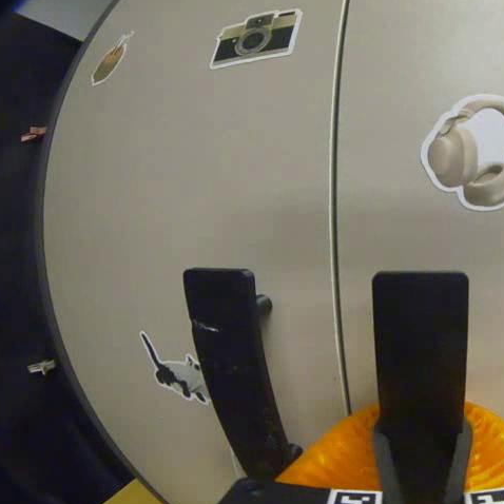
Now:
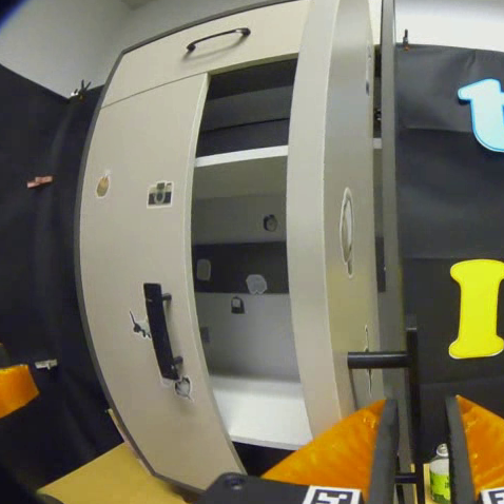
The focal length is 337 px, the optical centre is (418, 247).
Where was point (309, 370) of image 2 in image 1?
moved
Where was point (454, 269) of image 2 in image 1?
out of view
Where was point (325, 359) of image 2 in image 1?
moved
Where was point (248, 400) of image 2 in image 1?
hidden
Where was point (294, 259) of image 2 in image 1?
moved
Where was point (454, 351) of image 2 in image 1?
out of view
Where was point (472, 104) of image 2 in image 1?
out of view
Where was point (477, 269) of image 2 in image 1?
out of view
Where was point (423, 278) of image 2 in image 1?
out of view
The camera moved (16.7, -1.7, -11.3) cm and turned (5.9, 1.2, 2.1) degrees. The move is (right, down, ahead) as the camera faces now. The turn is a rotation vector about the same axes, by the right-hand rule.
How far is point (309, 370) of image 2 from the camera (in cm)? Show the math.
Same point in image 1: it moved, so can't triangulate
Depth by eye: about 11.0 cm
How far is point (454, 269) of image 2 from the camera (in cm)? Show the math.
Same point in image 1: out of view, so can't triangulate
Depth by eye: about 71.6 cm
